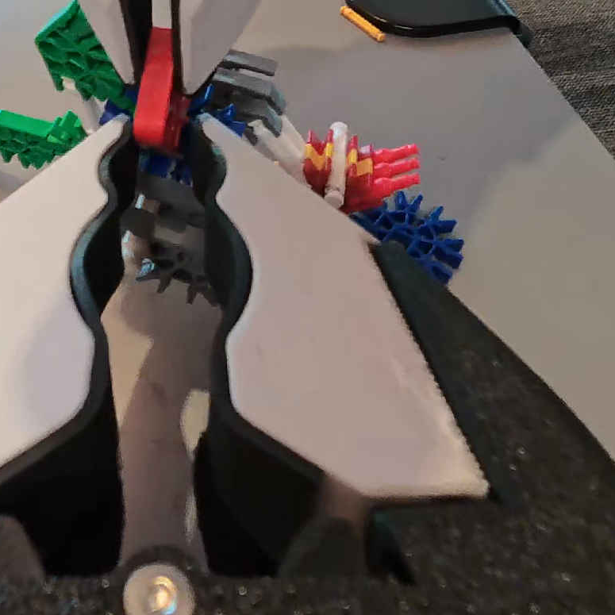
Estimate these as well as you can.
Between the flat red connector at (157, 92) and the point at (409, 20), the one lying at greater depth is the point at (409, 20).
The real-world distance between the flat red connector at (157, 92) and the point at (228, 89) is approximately 44 mm.
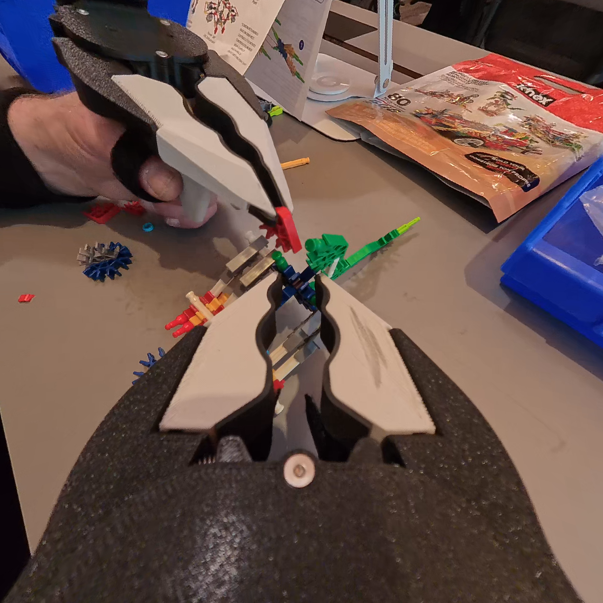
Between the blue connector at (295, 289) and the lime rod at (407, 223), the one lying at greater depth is the lime rod.
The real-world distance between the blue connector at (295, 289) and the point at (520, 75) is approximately 530 mm.
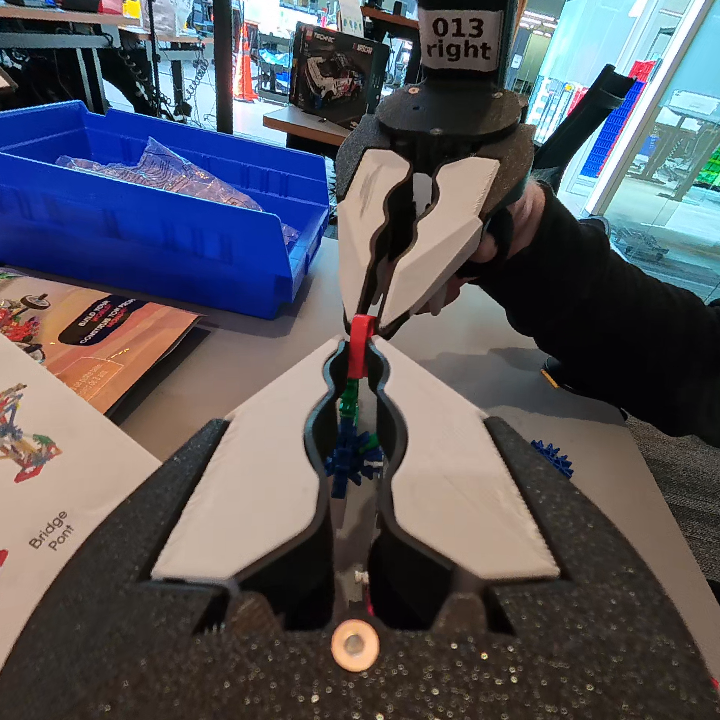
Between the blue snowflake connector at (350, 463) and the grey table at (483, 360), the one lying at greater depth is the grey table.
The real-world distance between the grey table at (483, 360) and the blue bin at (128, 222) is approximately 332 mm.
